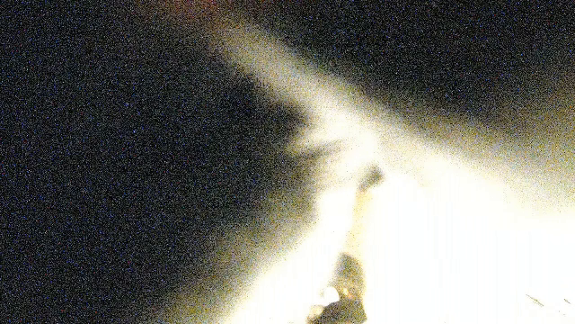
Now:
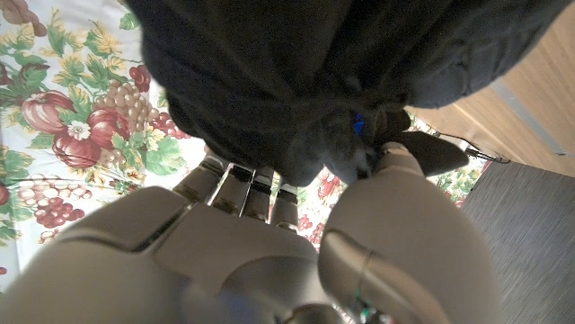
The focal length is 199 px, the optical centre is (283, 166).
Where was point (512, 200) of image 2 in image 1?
out of view
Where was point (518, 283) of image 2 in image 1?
out of view
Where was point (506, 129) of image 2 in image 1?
out of view
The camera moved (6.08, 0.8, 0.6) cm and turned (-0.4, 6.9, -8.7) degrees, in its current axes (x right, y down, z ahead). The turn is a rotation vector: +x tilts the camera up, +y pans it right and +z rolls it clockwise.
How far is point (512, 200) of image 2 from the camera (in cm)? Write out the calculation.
In image 1: out of view, so can't triangulate
Depth by eye: about 133.5 cm
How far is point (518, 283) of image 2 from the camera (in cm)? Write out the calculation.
In image 1: out of view, so can't triangulate
Depth by eye: about 124.5 cm
